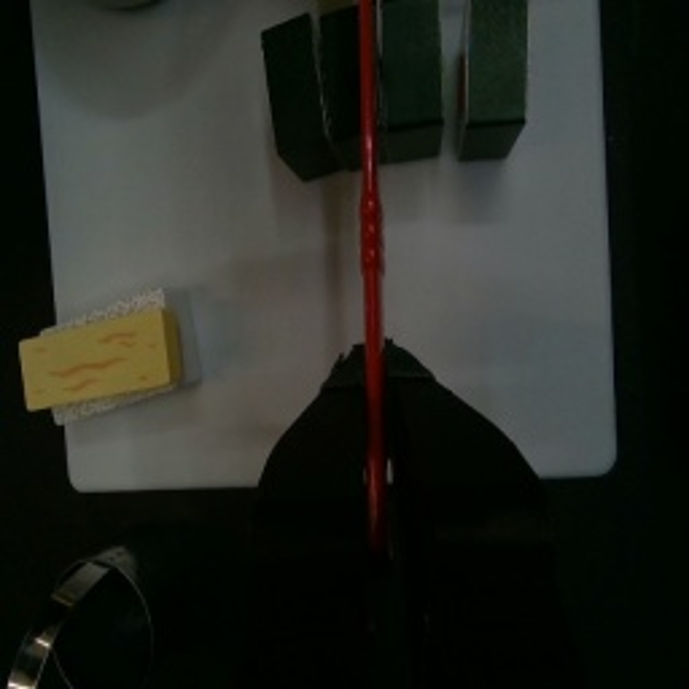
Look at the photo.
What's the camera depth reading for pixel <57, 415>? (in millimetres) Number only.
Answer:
189
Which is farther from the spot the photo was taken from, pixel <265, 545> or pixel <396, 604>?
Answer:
pixel <396, 604>
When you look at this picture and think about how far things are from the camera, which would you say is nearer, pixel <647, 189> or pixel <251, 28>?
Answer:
pixel <647, 189>
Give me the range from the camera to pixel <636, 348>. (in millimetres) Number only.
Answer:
170
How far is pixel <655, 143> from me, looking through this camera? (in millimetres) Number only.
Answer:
167
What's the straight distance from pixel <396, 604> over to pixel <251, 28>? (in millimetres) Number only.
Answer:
209
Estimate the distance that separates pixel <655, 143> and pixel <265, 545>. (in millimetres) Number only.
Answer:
189
